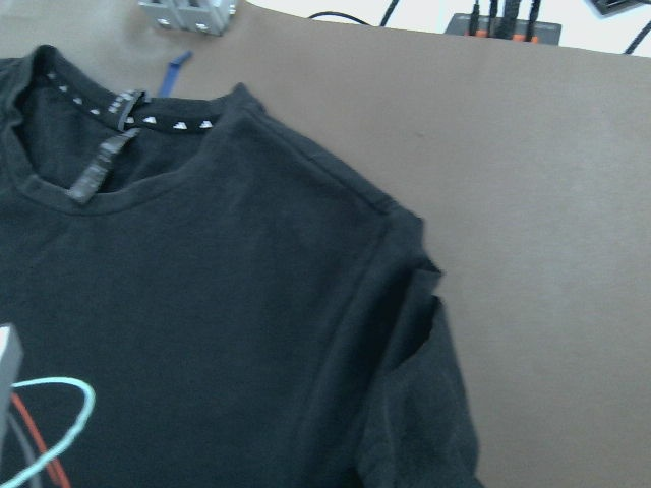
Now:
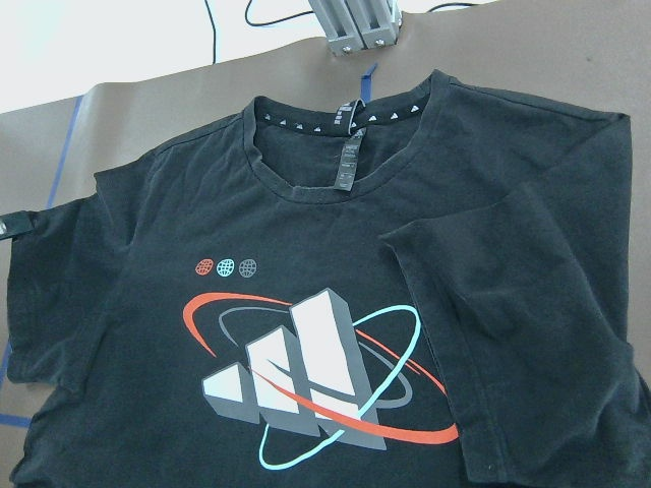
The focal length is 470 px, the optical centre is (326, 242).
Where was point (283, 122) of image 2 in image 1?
[63, 88]
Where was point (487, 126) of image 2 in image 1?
[270, 178]
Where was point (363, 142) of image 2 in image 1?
[129, 147]
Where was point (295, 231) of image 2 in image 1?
[9, 234]
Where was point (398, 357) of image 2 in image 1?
[44, 450]
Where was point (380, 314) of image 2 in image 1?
[51, 383]
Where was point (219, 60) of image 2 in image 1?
out of view
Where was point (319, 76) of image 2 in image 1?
[127, 45]
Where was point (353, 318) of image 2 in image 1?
[19, 377]
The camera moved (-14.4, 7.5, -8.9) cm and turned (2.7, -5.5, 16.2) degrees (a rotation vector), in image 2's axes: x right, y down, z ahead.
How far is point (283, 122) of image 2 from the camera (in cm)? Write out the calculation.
In image 1: (63, 88)
Lens distortion: small
With the camera's turn undone = (63, 88) rotated by (-2.7, 5.5, -16.2) degrees = (94, 187)
Disparity in x = 94 − 283 = -189 px
Pixels from centre = 94 − 326 = -232 px
Depth = (focal length × move right − pixels from centre × move ahead) ÷ disparity = (470 × (-14.4) − (-232) × (-8.9)) ÷ (-189) = (-6768 − 2064.8) ÷ (-189) = -8832.8 ÷ (-189) = 46.7 cm
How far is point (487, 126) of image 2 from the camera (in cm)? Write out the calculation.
In image 1: (270, 178)
Lens distortion: small
With the camera's turn undone = (270, 178) rotated by (-2.7, 5.5, -16.2) degrees = (303, 212)
Disparity in x = 303 − 487 = -184 px
Pixels from centre = 303 − 326 = -23 px
Depth = (focal length × move right − pixels from centre × move ahead) ÷ disparity = (470 × (-14.4) − (-23) × (-8.9)) ÷ (-184) = (-6768 − 204.7) ÷ (-184) = -6972.7 ÷ (-184) = 37.9 cm
